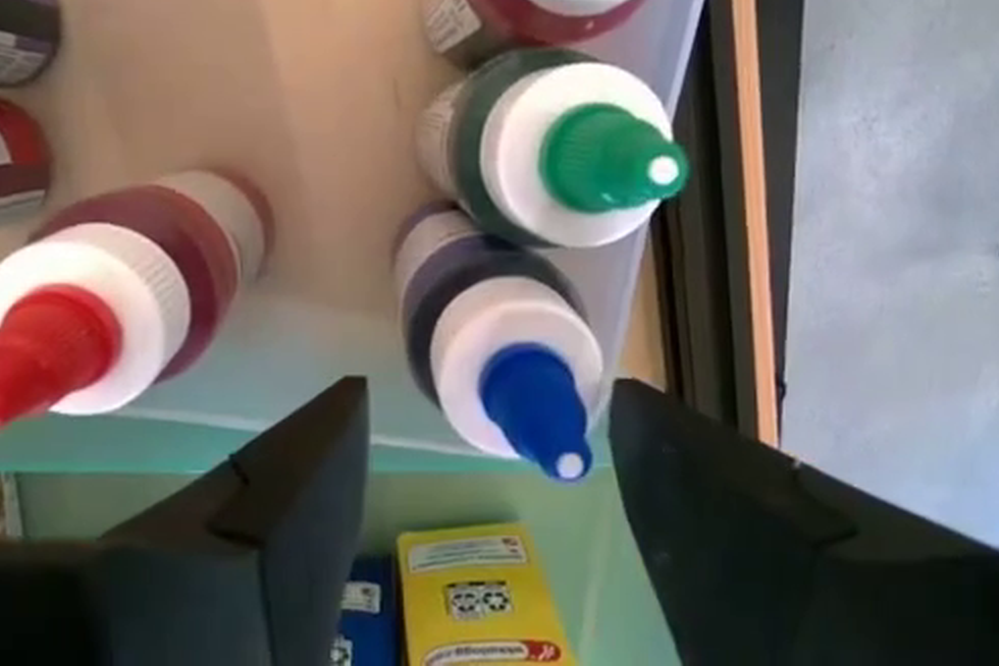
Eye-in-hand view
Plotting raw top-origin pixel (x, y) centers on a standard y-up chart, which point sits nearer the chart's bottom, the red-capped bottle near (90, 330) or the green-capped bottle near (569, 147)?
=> the green-capped bottle
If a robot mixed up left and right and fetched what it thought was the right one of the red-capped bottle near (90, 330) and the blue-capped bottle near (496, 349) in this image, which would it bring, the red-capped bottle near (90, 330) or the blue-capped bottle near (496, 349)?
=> the red-capped bottle
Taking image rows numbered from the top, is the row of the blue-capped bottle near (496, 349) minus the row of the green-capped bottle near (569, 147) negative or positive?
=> positive
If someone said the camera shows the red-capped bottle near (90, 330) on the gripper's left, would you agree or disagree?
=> agree
